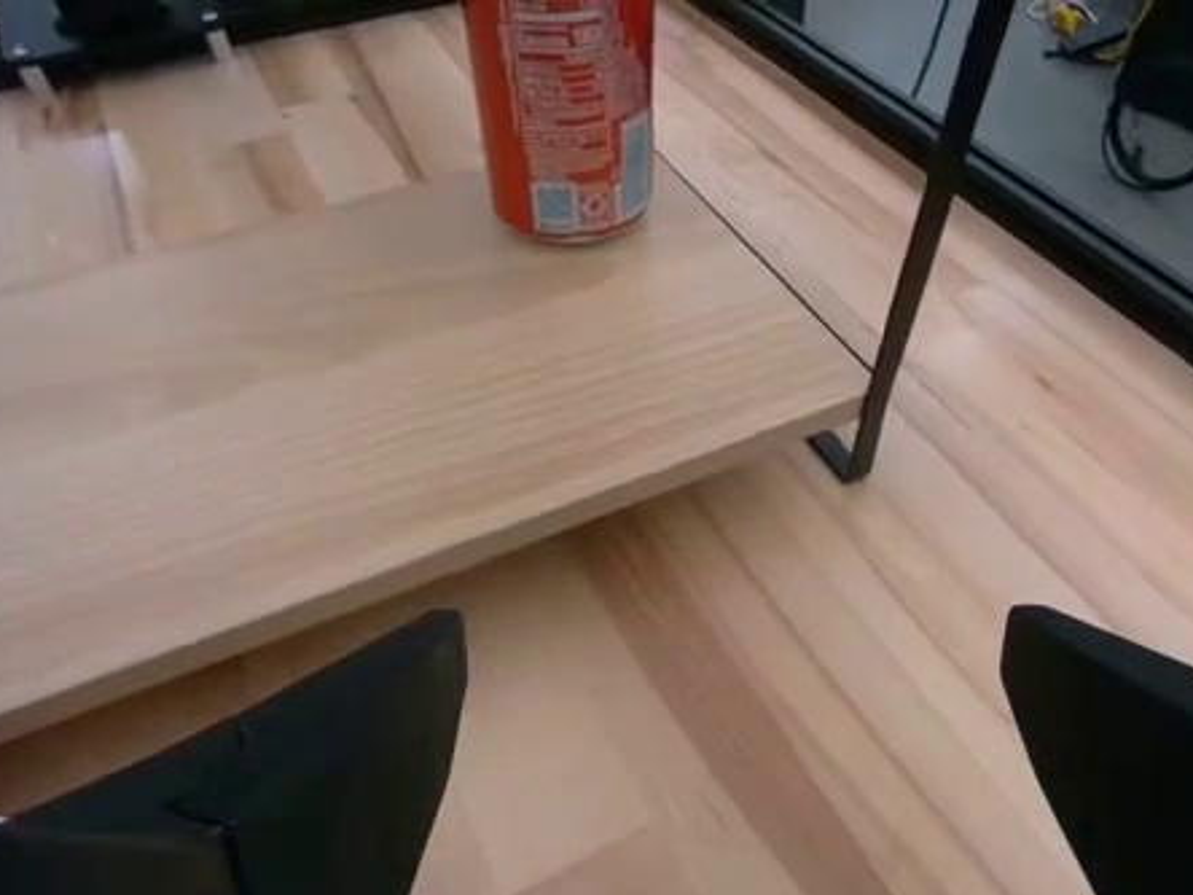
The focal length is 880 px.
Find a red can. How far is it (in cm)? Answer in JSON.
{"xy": [557, 49], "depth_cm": 28.4}
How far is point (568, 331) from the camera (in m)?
0.320
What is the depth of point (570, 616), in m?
0.290
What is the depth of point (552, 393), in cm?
30.0
